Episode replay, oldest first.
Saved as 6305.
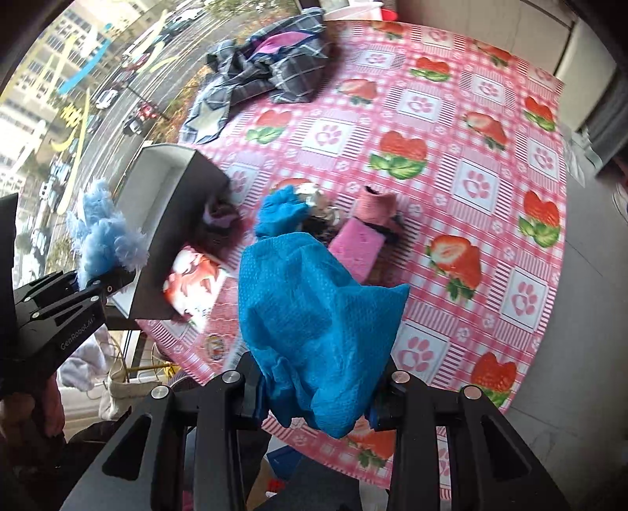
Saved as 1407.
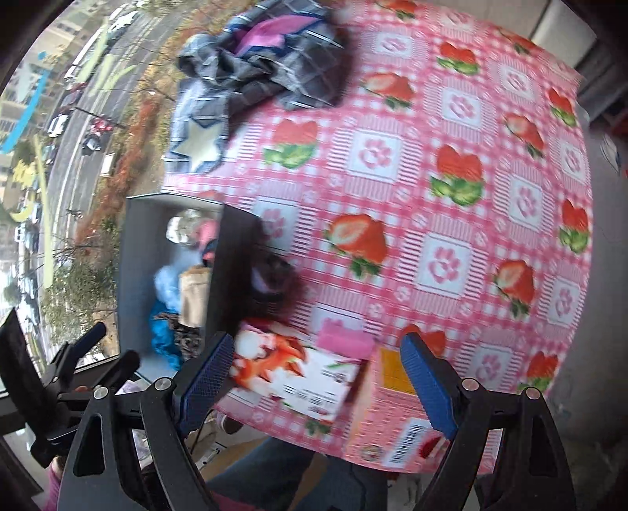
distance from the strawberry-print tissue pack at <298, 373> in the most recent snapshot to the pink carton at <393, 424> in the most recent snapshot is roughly 5.2 inches
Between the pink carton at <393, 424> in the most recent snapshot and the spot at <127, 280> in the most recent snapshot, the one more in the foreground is the pink carton at <393, 424> in the most recent snapshot.
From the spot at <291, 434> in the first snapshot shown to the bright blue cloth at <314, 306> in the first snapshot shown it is 10.4 inches.
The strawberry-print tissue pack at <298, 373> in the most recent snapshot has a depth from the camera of 10.2 inches.
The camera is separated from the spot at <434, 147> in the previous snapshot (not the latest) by 11.8 inches.
